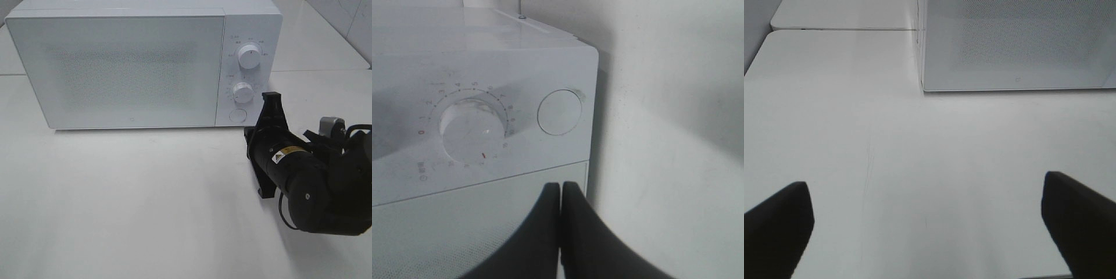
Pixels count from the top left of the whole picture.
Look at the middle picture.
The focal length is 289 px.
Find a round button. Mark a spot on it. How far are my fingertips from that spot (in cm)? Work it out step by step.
Where the fingertips would meet: pixel (558, 204), depth ~ 12.0 cm
Round button: pixel (559, 112), depth ~ 21.0 cm
Forward = object depth - fingertip depth = 21.0 - 12.0 = 9.0 cm
Right of the fingertips ~ 0.1 cm
Down from the fingertips ~ -4.3 cm
Total distance = sqrt(forward**2 + right**2 + down**2) = sqrt(9.0**2 + 0.1**2 + (-4.3)**2) = 10.0 cm
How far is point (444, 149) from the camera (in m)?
0.169
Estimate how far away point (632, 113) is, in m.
0.205
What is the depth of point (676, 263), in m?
0.184
